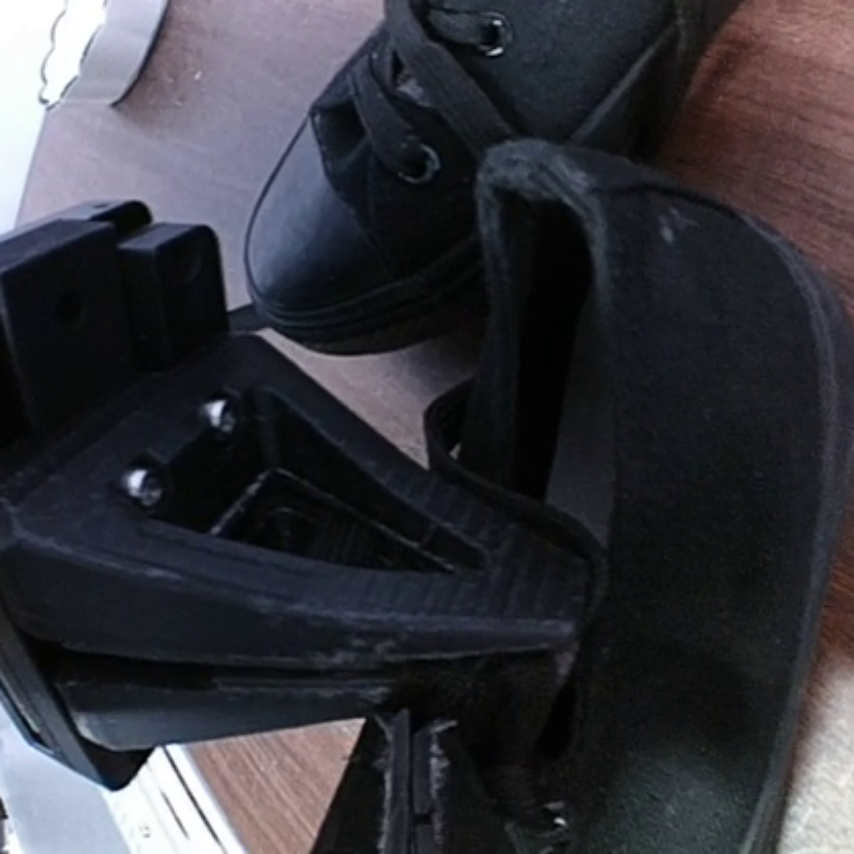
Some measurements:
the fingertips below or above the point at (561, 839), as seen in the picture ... above
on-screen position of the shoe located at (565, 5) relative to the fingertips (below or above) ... above
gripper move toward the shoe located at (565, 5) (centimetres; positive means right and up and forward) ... 3.1, 10.3, 7.7
